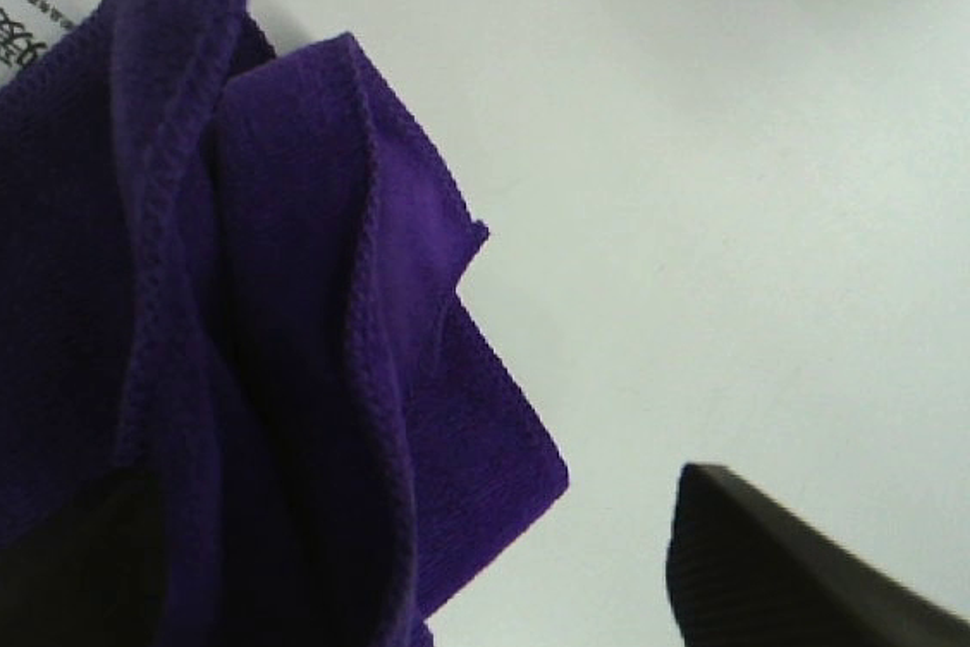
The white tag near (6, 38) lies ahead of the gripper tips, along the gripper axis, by 8.3 centimetres.
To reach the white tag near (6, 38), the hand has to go left.
